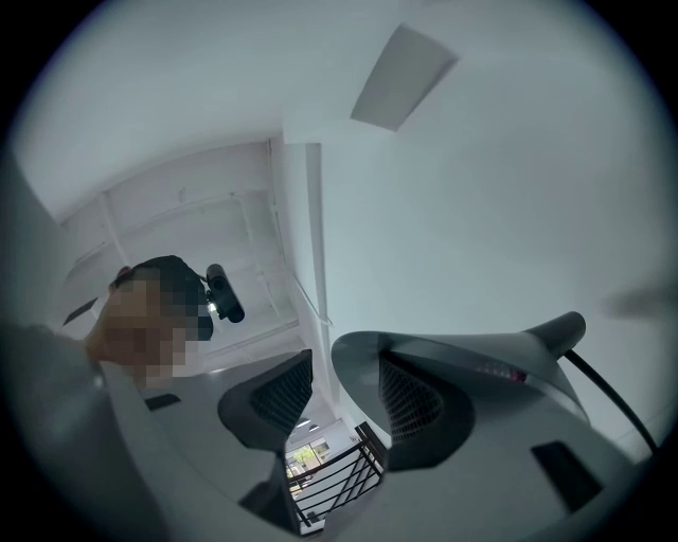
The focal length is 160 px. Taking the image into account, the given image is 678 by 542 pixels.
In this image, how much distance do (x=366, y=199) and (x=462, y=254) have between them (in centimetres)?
33.2

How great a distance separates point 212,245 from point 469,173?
1.94 metres

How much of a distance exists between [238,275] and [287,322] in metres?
1.29

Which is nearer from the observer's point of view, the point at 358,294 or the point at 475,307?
the point at 475,307

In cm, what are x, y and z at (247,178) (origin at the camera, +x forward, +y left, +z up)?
(116.4, 88.2, 85.2)

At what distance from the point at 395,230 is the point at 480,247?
222 millimetres

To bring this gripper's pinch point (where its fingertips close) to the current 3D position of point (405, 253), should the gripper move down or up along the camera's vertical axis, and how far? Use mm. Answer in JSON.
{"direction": "up", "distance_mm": 108}

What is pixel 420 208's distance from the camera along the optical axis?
0.33 meters

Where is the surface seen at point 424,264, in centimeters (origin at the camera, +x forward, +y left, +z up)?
(37.3, -19.3, 2.4)

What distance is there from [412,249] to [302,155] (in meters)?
0.68

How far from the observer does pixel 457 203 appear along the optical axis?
258 millimetres

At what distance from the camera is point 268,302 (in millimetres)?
2222

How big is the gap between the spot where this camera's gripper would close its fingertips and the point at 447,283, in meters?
0.33

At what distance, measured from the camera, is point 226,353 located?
7.349ft

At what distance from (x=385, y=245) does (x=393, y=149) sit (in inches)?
10.43

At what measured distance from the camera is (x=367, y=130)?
0.32 meters

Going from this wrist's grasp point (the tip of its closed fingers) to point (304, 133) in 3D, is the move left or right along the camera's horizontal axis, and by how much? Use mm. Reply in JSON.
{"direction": "left", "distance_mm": 131}

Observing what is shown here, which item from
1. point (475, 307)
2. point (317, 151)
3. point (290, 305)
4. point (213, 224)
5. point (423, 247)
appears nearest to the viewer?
point (475, 307)

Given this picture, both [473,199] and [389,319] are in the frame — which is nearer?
[473,199]

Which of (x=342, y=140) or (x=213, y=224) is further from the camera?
(x=213, y=224)

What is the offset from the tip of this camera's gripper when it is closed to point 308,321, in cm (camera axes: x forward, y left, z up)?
(168.0, 43.0, -50.1)

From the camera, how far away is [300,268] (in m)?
1.33

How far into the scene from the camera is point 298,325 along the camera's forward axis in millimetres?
2854

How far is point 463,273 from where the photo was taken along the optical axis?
0.951ft

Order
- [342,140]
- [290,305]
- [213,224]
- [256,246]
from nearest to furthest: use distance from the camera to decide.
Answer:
[342,140]
[213,224]
[256,246]
[290,305]

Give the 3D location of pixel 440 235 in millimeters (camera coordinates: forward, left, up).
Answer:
(313, -204, 83)

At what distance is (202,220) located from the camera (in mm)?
1170
